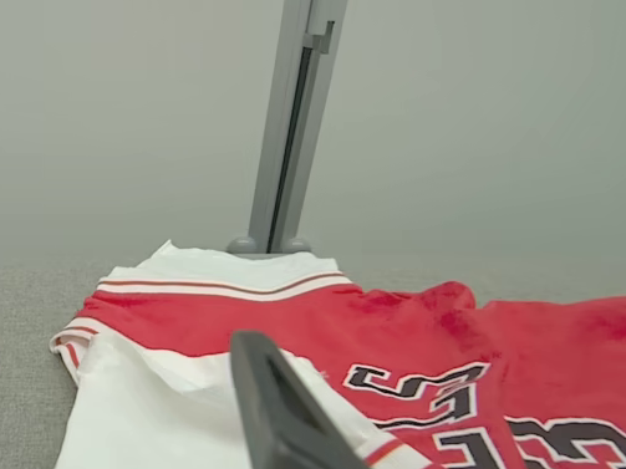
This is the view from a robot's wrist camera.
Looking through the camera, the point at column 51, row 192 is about 72 cm away.
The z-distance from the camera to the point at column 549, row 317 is 41 cm.
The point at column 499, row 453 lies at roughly 27 cm from the camera.
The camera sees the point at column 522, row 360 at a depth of 37 cm.
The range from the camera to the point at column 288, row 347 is 34 cm.
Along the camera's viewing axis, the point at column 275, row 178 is 83 cm out.
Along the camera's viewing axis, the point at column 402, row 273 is 48 cm out.
